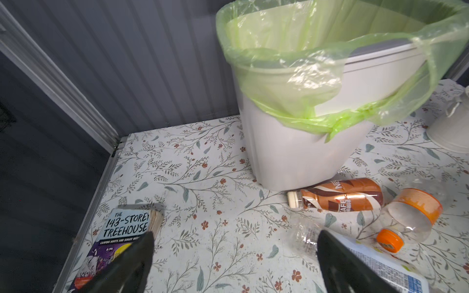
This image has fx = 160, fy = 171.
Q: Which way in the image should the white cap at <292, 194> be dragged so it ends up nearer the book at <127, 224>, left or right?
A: left
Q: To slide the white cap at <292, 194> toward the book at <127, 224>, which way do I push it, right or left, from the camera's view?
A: left
